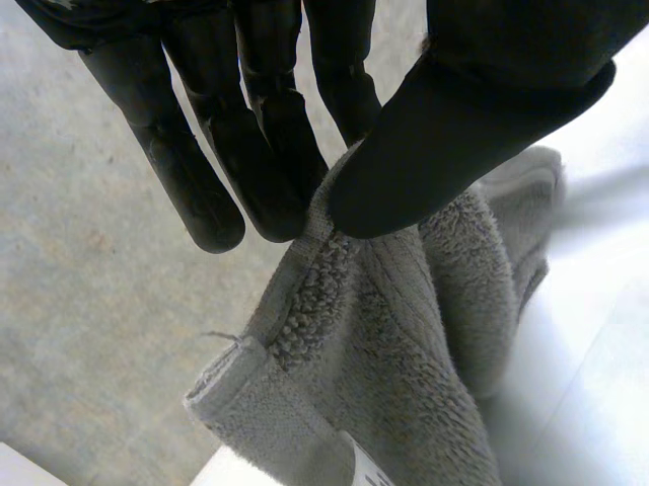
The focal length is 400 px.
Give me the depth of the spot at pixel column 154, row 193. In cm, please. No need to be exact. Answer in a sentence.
The estimated depth of the spot at pixel column 154, row 193 from the camera is 71 cm.

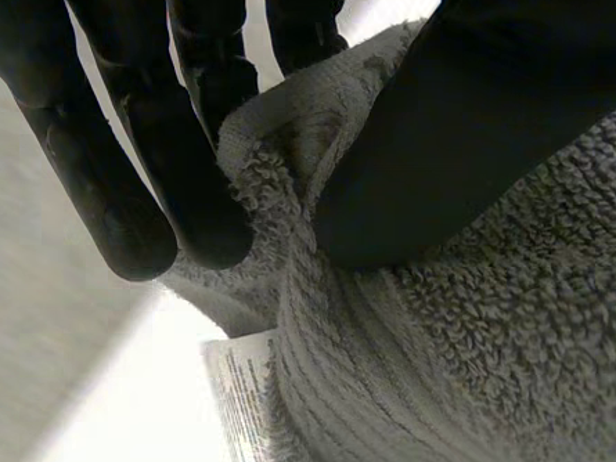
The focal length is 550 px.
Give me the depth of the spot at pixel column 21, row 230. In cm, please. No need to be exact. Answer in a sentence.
The estimated depth of the spot at pixel column 21, row 230 from the camera is 56 cm.

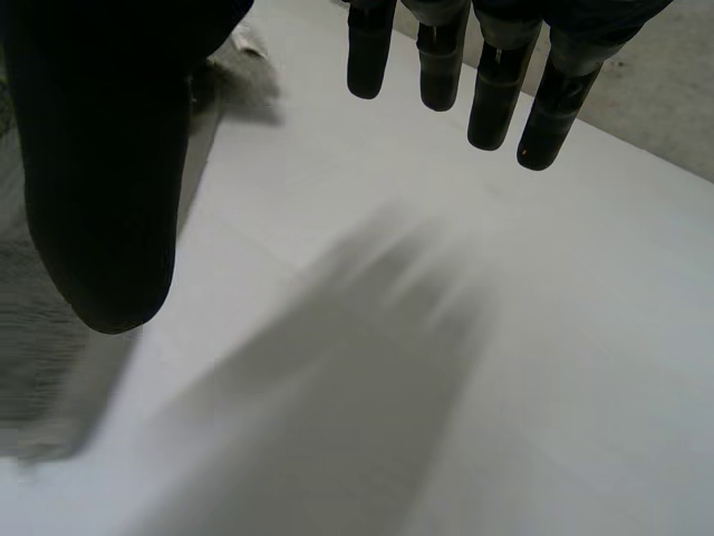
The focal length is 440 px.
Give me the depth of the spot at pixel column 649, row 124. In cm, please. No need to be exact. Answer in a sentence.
The estimated depth of the spot at pixel column 649, row 124 from the camera is 56 cm.

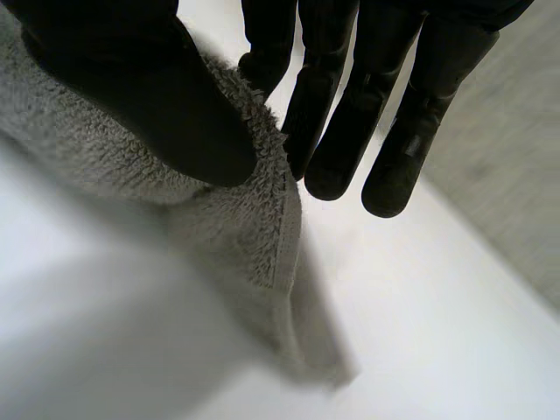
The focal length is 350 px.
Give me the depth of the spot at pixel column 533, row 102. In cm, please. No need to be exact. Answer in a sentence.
The estimated depth of the spot at pixel column 533, row 102 from the camera is 49 cm.

